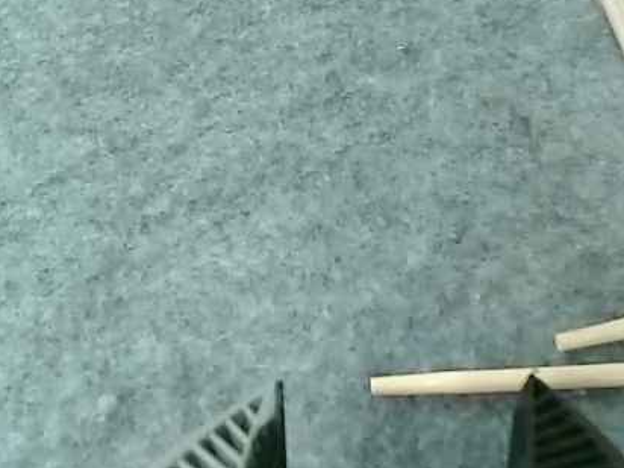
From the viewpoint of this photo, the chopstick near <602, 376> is 14.6 centimetres away.
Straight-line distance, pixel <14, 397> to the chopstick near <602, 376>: 13.3 centimetres.
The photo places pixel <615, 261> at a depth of 16.1 centimetres.
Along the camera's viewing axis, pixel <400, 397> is 15.3 centimetres out.
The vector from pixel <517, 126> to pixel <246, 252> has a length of 7.7 centimetres.
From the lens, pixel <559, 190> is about 17.0 centimetres away.
